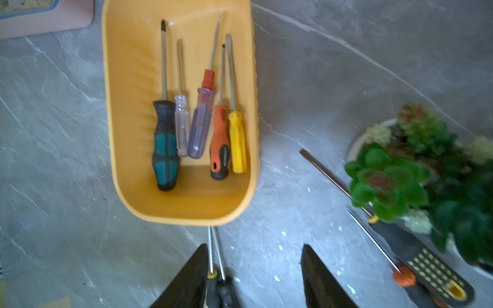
If this photo were printed as a transparency, would the black-and-teal screwdriver at (164, 149) appear on the right or left when viewed face-up?
1. right 2. left
-> 2
After spinning the image half a turn, is the black-and-teal screwdriver at (164, 149) on the right-hand side?
1. yes 2. no
-> 1
